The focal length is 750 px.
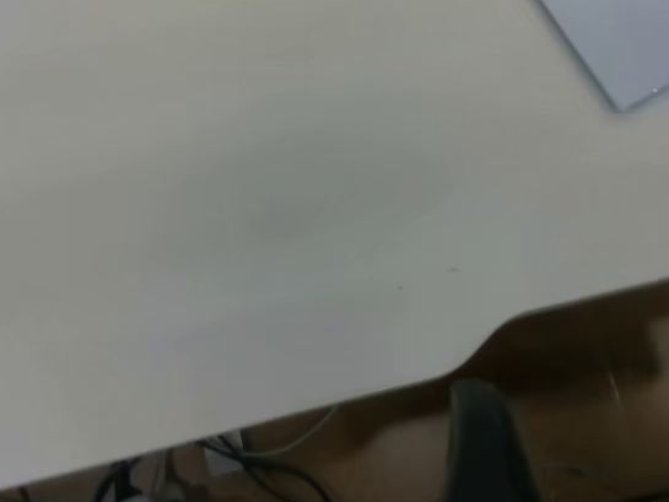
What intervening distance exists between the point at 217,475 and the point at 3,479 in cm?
84.6

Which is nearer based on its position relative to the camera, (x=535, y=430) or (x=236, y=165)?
(x=236, y=165)

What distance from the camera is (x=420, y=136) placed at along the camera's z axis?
0.49 m

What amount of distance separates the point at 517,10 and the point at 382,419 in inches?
34.71

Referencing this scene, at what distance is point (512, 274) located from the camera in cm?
46.3

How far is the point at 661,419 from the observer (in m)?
1.24

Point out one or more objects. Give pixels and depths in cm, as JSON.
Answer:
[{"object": "bag", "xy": [649, 20], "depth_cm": 49.9}]

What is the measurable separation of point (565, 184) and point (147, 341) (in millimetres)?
278

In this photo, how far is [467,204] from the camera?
0.47 meters

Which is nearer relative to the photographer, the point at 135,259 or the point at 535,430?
the point at 135,259

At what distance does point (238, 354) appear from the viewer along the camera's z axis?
0.46 m

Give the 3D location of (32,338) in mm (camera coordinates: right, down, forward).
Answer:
(-183, 53, 465)

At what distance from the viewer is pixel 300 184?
0.48m

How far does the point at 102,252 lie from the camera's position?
47.7 centimetres

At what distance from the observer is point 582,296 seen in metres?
0.46

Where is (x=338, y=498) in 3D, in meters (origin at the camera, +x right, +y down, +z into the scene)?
(0.006, 0.410, 1.240)

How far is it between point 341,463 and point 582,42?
91.4 centimetres
